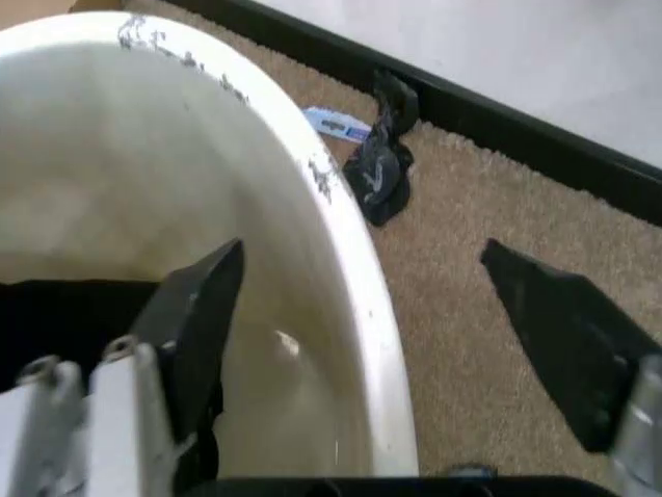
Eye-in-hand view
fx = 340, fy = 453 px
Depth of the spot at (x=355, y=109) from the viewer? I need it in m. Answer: About 0.437 metres
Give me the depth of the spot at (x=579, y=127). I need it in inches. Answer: About 13.0 inches
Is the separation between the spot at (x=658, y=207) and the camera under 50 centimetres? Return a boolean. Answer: True
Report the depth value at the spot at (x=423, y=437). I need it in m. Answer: About 0.326 metres
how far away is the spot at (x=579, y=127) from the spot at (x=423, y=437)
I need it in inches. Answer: About 10.7 inches
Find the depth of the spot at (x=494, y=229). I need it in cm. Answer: About 37.3 centimetres
